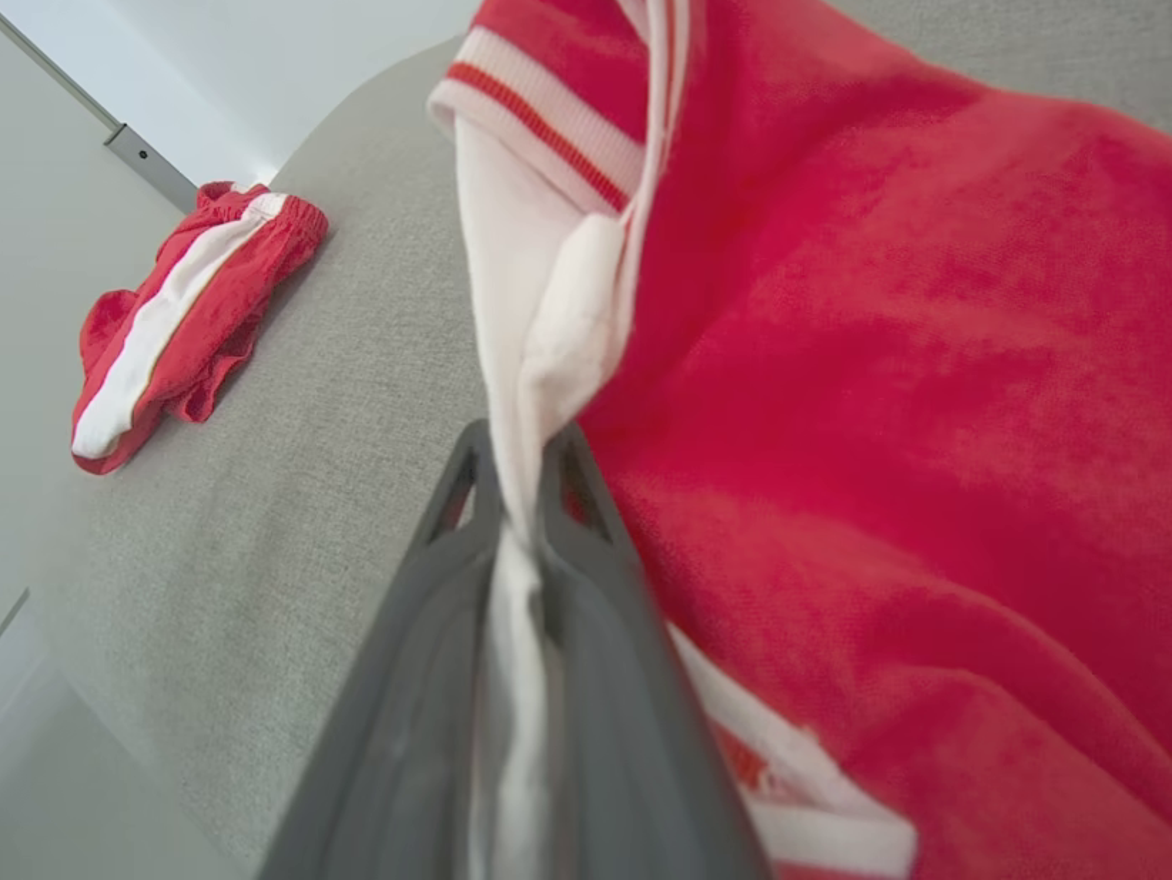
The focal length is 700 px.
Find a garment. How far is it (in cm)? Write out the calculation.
Pixel: (167, 333)
Endpoints: (79, 466), (267, 190)
Span in the image = sqrt((267 - 79)^2 + (466 - 190)^2) = 334 px
Physical span: about 17.9 cm
Distance from the camera = focal length * physical span / span in the image = 700 * 17.9 / 334 = 37.5 cm
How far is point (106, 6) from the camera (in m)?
0.99
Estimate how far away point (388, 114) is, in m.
0.47
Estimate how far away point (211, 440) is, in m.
0.34
